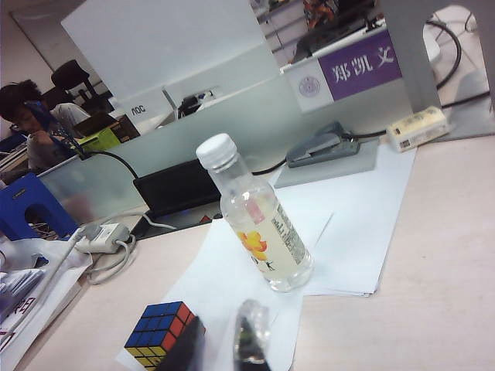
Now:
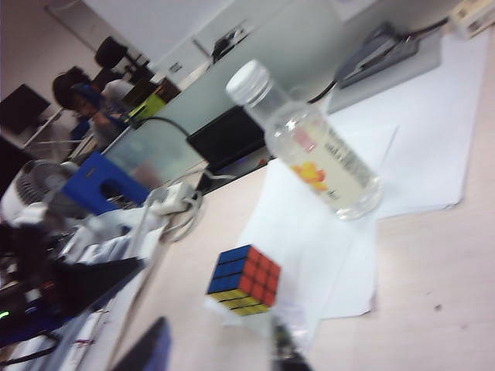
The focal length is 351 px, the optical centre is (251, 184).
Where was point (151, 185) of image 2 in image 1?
[81, 218]
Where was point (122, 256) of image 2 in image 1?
[31, 291]
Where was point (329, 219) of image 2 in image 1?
[261, 288]
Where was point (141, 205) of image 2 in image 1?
[65, 238]
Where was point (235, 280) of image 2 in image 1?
[159, 337]
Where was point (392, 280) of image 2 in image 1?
[310, 357]
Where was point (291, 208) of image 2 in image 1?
[227, 270]
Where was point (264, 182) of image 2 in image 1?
[205, 239]
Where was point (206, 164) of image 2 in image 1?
[146, 209]
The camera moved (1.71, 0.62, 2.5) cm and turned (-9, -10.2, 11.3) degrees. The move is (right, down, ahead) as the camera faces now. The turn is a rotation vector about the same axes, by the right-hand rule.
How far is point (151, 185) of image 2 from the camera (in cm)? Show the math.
In image 1: (81, 218)
Lens distortion: small
Without the rotation = (81, 218) rotated by (9, 10.2, -11.3) degrees = (157, 187)
Shift in x = 157 - 151 = 6 px, too small to triangulate
Depth: about 104.7 cm
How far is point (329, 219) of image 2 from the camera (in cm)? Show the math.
In image 1: (261, 288)
Lens distortion: small
Without the rotation = (261, 288) rotated by (9, 10.2, -11.3) degrees = (338, 222)
Shift in x = 338 - 329 = 9 px, too small to triangulate
Depth: about 43.0 cm
